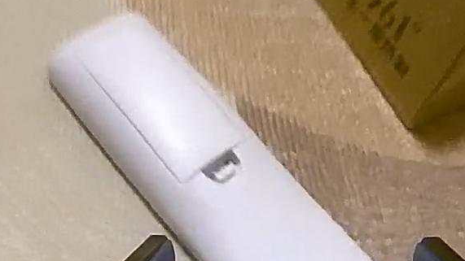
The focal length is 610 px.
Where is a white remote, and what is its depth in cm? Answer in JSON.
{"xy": [265, 243], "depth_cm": 16.0}
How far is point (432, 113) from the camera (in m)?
0.21
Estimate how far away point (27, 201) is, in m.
0.16
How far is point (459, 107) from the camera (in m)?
0.22
